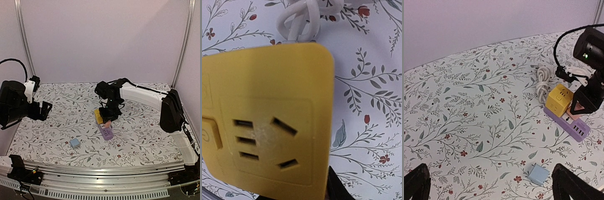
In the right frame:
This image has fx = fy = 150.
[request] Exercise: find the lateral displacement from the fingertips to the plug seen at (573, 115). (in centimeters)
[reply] 23.2 cm to the right
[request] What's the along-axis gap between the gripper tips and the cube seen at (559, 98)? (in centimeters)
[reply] approx. 25.8 cm
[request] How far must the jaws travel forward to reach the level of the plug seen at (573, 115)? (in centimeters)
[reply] approx. 24.8 cm
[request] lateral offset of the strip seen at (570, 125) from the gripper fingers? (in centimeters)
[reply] 22.5 cm to the right
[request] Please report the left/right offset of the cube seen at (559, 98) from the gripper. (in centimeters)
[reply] 17.8 cm to the right
